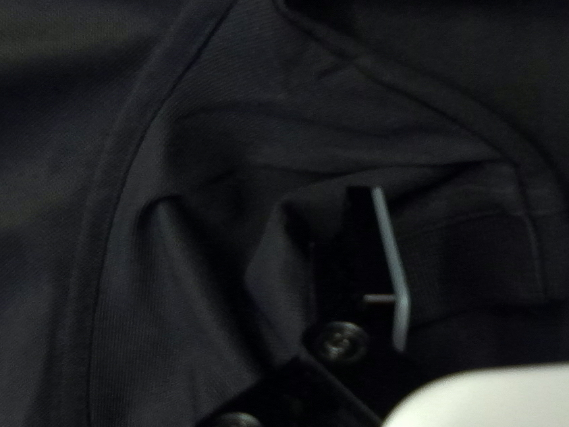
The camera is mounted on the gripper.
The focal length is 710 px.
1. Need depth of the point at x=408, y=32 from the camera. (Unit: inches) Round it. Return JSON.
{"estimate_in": 7}
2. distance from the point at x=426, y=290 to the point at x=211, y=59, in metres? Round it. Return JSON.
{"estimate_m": 0.09}
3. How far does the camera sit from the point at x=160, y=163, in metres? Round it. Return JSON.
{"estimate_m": 0.19}
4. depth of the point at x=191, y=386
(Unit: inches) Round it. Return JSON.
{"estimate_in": 8}
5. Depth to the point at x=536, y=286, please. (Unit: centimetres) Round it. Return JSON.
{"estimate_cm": 21}
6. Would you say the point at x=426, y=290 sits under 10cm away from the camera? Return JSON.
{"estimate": false}
